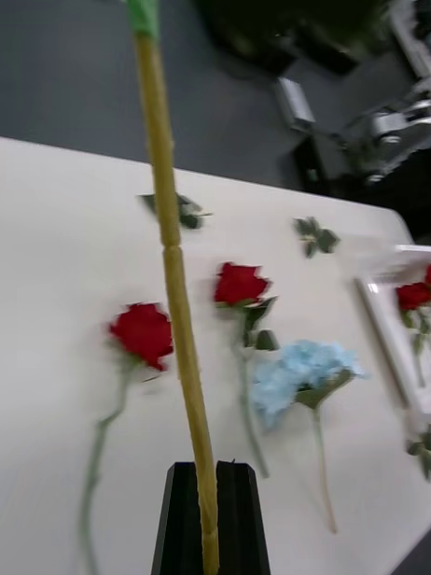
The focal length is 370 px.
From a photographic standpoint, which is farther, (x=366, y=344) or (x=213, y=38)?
(x=213, y=38)

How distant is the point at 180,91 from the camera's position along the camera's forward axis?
2039 mm

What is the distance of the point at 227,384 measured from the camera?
0.531 metres

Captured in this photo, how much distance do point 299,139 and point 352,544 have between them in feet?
8.465

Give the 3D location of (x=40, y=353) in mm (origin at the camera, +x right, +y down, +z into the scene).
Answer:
(-194, 73, 402)

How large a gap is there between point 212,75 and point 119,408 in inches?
93.32

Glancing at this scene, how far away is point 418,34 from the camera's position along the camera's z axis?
175.3 centimetres

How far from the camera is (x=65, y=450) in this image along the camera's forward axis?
38.0cm

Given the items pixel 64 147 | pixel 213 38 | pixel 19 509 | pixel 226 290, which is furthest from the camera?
pixel 213 38

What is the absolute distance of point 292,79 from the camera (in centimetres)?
295.9

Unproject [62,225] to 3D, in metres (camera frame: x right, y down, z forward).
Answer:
(-0.200, -0.081, 0.478)

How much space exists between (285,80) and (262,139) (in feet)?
2.304

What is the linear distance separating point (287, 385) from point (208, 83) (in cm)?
222.3

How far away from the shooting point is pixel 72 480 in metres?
0.372

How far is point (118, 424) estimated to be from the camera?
421mm

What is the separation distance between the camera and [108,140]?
160.7 centimetres

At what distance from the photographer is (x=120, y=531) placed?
37.9 cm

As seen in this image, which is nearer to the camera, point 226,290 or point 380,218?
point 226,290

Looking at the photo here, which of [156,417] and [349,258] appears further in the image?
[349,258]

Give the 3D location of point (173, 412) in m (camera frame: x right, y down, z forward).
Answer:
(-0.053, 0.160, 0.467)

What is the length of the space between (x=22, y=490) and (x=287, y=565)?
354 millimetres

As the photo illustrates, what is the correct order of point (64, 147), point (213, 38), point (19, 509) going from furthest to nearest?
point (213, 38), point (64, 147), point (19, 509)

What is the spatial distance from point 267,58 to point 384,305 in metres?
2.396
